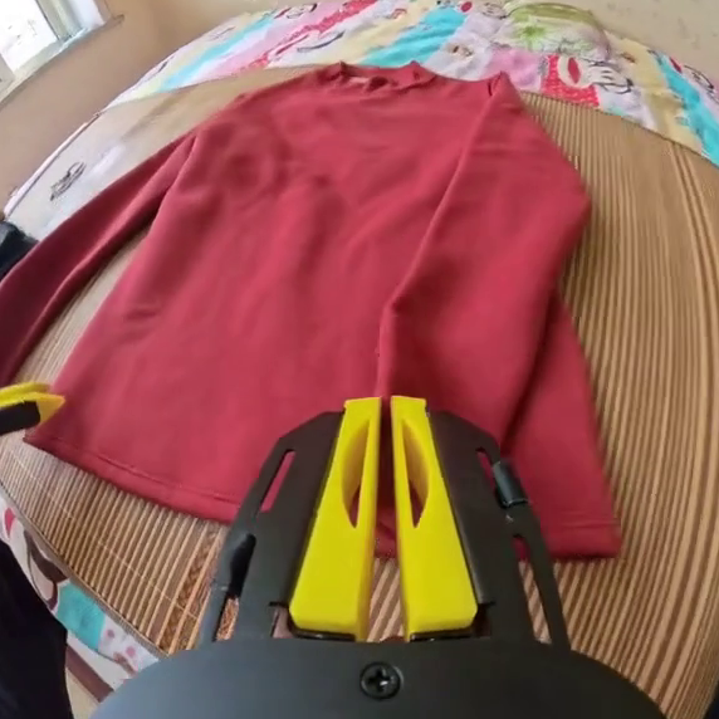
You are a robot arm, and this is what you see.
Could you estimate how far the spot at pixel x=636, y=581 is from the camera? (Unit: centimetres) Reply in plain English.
The distance between the lens and the spot at pixel x=636, y=581 is 17.2 centimetres.
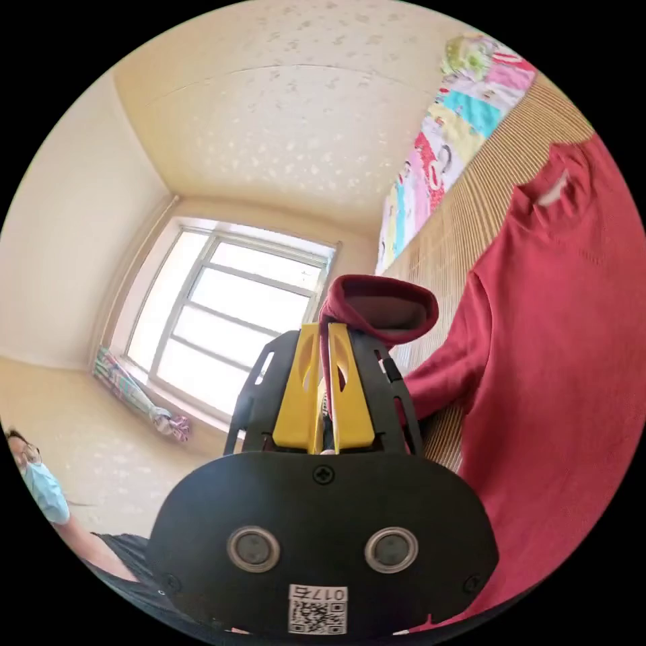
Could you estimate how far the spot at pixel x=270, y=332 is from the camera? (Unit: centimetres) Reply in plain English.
The distance between the lens and the spot at pixel x=270, y=332 is 166.4 centimetres.
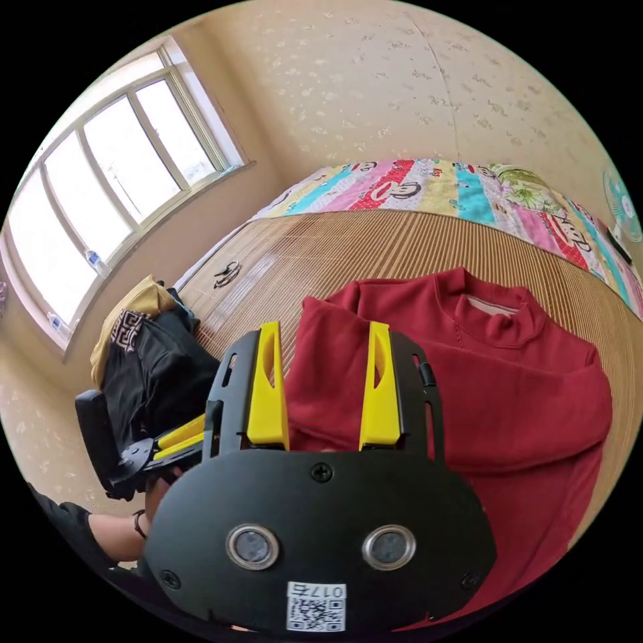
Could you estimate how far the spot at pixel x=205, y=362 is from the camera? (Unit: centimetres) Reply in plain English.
The distance between the lens and the spot at pixel x=205, y=362 is 24.1 centimetres.
